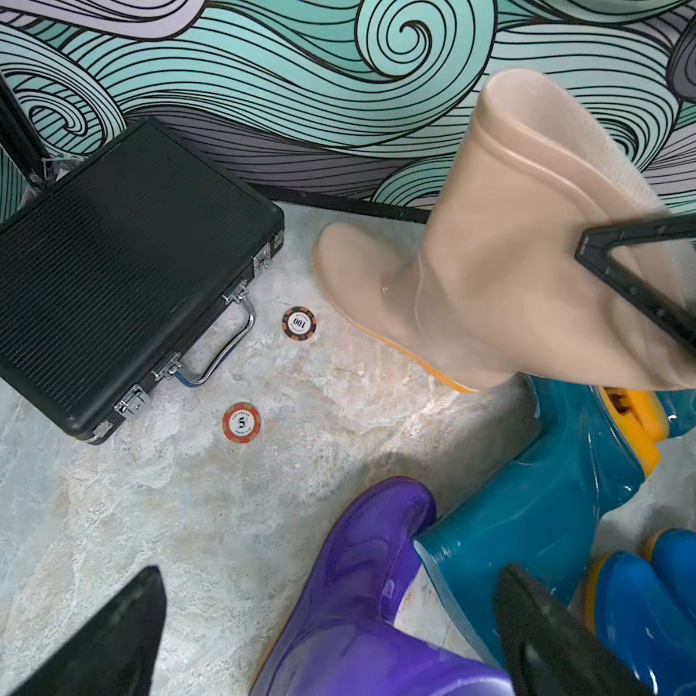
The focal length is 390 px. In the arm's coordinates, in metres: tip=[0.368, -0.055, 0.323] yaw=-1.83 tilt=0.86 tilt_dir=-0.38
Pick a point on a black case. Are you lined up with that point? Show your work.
Black case: pixel (100, 281)
Spot straight below the gripper: (289, 538)
Gap right in the picture ≈ -0.195 m
Gap up in the picture ≈ 0.221 m
Picture right, in the arm's axes = (cos(yaw), sin(yaw)) = (cos(-1.83), sin(-1.83)) = (-0.256, -0.967)
Picture up, in the arm's axes = (-sin(yaw), cos(yaw)) = (0.967, -0.256)
Move = gap right * picture right + gap up * picture up = -0.195 * (-0.256, -0.967) + 0.221 * (0.967, -0.256) = (0.264, 0.132) m
Goal = tip + move = (0.368, -0.055) + (0.264, 0.132) = (0.632, 0.077) m
Distance to move = sqrt(0.264^2 + 0.132^2) = 0.295 m
Lined up (within 0.02 m)? 0.295 >= 0.02, so no
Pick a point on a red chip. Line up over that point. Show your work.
Red chip: pixel (243, 419)
Spot straight below the gripper: (289, 538)
Gap right in the picture ≈ -0.053 m
Gap up in the picture ≈ 0.110 m
Picture right, in the arm's axes = (cos(yaw), sin(yaw)) = (cos(-1.83), sin(-1.83)) = (-0.256, -0.967)
Picture up, in the arm's axes = (-sin(yaw), cos(yaw)) = (0.967, -0.256)
Move = gap right * picture right + gap up * picture up = -0.053 * (-0.256, -0.967) + 0.110 * (0.967, -0.256) = (0.120, 0.023) m
Goal = tip + move = (0.368, -0.055) + (0.120, 0.023) = (0.488, -0.032) m
Distance to move = sqrt(0.120^2 + 0.023^2) = 0.122 m
Already lined up (within 0.02 m)? 0.122 >= 0.02, so no
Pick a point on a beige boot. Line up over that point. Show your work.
Beige boot: pixel (495, 308)
Spot straight below the gripper: (289, 538)
Gap right in the picture ≈ 0.113 m
Gap up in the picture ≈ 0.125 m
Picture right, in the arm's axes = (cos(yaw), sin(yaw)) = (cos(-1.83), sin(-1.83)) = (-0.256, -0.967)
Picture up, in the arm's axes = (-sin(yaw), cos(yaw)) = (0.967, -0.256)
Move = gap right * picture right + gap up * picture up = 0.113 * (-0.256, -0.967) + 0.125 * (0.967, -0.256) = (0.092, -0.141) m
Goal = tip + move = (0.368, -0.055) + (0.092, -0.141) = (0.460, -0.196) m
Distance to move = sqrt(0.092^2 + (-0.141)^2) = 0.168 m
Already lined up (within 0.02 m)? 0.168 >= 0.02, so no
